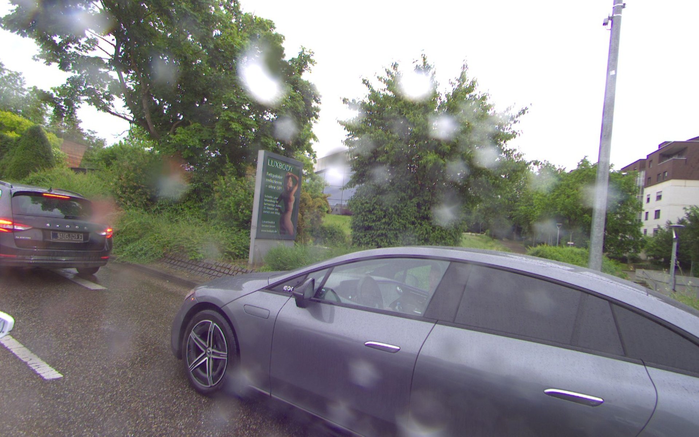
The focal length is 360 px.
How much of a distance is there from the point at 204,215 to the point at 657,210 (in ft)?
222

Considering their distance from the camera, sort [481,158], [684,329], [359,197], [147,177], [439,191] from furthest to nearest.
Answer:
[147,177] → [359,197] → [439,191] → [481,158] → [684,329]

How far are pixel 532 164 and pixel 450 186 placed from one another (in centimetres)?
162

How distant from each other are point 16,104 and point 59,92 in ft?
142

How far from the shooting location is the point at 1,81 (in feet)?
138

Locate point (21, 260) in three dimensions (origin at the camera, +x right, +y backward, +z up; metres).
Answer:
(-4.83, -5.27, -0.46)

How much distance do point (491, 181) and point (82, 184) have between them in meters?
20.2

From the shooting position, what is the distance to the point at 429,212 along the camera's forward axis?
7.38m

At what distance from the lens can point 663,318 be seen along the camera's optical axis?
68.9 inches

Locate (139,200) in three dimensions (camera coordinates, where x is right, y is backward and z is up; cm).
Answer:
(-669, -1137, 85)

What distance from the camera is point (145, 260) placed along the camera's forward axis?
857cm

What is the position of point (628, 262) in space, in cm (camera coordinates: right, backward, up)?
(4757, -6149, -569)

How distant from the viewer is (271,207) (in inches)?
333

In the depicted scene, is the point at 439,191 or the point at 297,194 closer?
the point at 439,191

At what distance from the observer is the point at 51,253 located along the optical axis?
5.53 meters

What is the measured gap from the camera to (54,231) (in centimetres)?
555

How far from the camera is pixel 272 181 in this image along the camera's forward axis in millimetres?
8426

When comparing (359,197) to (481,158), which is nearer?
(481,158)

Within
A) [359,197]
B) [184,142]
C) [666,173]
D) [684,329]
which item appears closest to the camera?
[684,329]

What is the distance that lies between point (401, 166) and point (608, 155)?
3.55 m

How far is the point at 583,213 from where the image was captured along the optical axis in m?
37.8

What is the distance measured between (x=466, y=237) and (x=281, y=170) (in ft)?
15.0
